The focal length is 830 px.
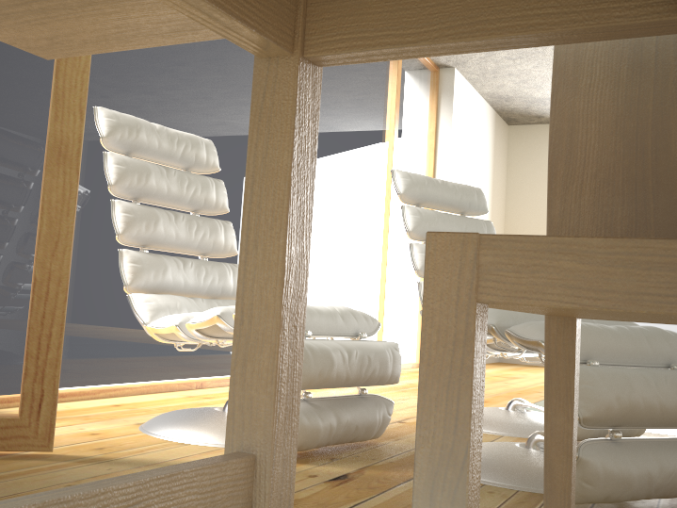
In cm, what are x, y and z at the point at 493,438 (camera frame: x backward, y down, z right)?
(-283, 61, 51)

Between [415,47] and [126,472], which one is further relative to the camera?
[126,472]

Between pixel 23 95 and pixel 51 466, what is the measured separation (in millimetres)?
845

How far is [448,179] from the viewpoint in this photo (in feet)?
22.4

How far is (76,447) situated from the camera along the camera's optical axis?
6.73ft

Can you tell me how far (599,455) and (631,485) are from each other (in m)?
0.10

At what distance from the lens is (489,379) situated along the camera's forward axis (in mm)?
5849

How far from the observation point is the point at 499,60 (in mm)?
6654

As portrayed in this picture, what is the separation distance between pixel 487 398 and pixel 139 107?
230 cm

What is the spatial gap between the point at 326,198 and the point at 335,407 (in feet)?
9.15

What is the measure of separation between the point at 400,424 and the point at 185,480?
7.72 ft

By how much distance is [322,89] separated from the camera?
485 centimetres

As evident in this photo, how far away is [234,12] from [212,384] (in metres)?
3.20

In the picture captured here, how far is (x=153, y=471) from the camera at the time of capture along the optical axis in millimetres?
688

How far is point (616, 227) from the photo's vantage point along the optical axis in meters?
0.95

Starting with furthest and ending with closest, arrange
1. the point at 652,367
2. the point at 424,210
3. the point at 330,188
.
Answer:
the point at 330,188 → the point at 424,210 → the point at 652,367

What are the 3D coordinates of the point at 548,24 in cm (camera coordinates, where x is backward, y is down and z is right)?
(-73, -20, 18)

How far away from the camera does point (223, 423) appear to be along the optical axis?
232 cm

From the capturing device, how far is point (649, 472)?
6.04ft

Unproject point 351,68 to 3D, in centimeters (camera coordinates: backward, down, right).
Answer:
(-525, -117, 8)

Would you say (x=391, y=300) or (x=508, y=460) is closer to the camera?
(x=508, y=460)

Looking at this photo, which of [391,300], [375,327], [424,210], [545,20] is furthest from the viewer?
[391,300]

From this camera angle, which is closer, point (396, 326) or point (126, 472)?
point (126, 472)
